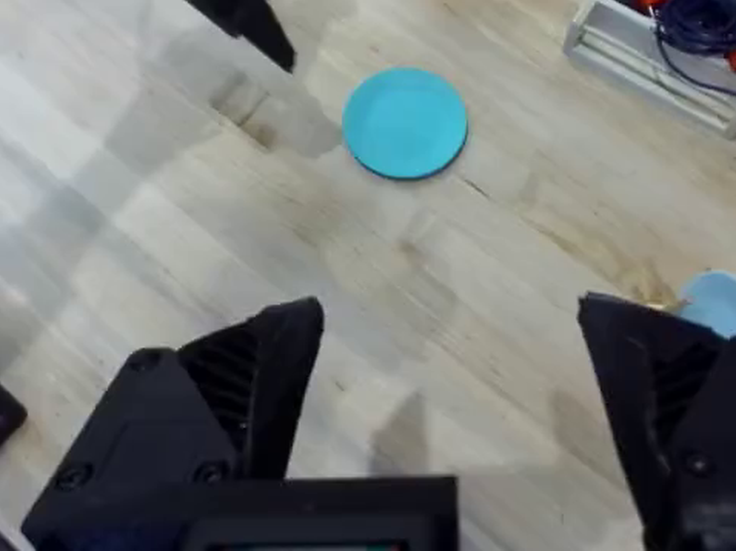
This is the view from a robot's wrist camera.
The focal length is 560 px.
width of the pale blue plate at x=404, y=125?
114 mm

